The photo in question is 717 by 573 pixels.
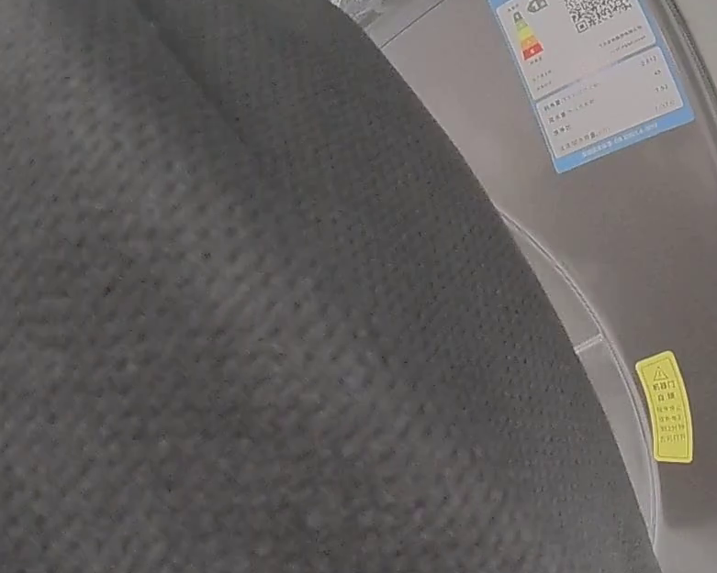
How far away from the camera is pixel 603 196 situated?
0.198 metres

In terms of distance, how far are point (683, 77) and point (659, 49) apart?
0.051 ft

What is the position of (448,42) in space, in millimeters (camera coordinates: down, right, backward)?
(-131, 45, -240)

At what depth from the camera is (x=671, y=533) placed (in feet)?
0.618

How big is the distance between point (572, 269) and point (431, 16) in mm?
155

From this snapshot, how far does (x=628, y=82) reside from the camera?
0.181 metres

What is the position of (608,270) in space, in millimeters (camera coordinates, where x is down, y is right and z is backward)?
(-10, 114, -202)

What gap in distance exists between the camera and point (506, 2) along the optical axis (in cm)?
21.3

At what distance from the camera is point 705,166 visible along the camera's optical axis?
0.164 meters

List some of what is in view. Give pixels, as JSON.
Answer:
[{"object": "cloth", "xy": [173, 423]}]

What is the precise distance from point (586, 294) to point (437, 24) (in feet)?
0.534

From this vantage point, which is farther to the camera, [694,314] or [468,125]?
[468,125]

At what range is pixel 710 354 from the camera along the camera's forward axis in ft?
0.561

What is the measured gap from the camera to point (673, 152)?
0.565 feet

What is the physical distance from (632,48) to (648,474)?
0.200 metres

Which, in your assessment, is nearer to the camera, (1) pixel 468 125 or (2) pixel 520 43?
(2) pixel 520 43

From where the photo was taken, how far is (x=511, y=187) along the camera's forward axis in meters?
0.230
